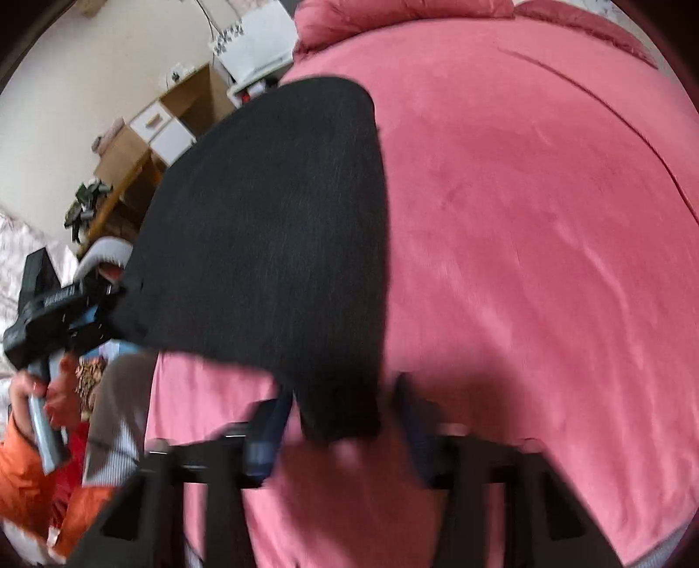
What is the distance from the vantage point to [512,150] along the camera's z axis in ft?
0.444

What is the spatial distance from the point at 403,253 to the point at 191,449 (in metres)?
0.132

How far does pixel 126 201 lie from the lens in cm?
108.1

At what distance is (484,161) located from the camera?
14.2cm

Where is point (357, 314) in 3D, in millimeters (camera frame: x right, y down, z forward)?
(6, 5, 125)

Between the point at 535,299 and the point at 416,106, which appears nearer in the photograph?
the point at 535,299

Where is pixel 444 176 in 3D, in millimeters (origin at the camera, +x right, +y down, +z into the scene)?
(65, -82, 151)

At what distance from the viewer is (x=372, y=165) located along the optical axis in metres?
0.178

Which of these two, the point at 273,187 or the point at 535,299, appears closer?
the point at 535,299

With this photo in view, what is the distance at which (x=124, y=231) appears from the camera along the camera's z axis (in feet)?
3.783

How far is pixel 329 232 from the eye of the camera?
0.149 metres

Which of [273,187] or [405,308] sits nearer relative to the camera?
[405,308]

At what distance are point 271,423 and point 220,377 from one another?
11.9cm

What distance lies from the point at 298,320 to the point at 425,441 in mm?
84

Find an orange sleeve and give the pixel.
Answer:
(26, 463)

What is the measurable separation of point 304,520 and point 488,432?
0.109m

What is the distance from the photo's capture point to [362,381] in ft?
0.388

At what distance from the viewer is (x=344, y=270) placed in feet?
0.442
